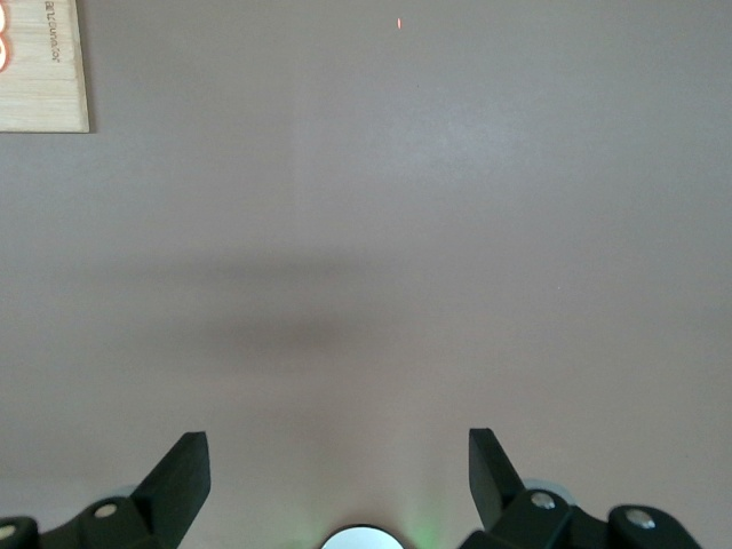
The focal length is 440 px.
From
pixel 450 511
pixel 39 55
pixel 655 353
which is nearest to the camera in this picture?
pixel 39 55

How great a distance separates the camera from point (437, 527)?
706 mm

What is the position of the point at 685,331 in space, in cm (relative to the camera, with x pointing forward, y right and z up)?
(63.3, 45.7, -7.9)

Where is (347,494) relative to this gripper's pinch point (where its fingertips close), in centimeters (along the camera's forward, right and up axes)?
(53.4, -2.4, -28.6)

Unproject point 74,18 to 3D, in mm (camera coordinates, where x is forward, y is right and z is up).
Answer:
(564, -378, 331)

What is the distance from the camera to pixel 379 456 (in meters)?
0.683

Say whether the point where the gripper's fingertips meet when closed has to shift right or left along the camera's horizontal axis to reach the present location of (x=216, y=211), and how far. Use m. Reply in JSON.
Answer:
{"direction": "left", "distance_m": 0.201}

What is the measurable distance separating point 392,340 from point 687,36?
1.808 feet

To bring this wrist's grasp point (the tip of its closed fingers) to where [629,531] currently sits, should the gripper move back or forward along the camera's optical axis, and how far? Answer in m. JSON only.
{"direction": "back", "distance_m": 0.072}

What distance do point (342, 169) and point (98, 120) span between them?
33.6 centimetres

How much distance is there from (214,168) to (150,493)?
1.810ft

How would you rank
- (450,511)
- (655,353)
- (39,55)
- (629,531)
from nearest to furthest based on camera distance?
(629,531)
(39,55)
(655,353)
(450,511)

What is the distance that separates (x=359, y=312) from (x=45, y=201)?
0.470 metres

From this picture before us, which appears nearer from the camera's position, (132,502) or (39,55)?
(132,502)

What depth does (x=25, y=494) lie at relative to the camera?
2.327 feet

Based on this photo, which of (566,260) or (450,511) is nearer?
(566,260)

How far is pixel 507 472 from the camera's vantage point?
119mm

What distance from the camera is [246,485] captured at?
699 mm

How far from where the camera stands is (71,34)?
566mm

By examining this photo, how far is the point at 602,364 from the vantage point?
0.646 m

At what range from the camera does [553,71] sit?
0.570 metres

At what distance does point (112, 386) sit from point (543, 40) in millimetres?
781

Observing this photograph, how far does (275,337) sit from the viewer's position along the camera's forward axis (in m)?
0.649

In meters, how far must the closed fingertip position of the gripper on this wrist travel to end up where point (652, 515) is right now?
0.100

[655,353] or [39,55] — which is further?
[655,353]

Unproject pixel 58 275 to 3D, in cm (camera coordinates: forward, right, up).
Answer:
(63.7, -45.0, 0.2)

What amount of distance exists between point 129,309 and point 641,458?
803mm
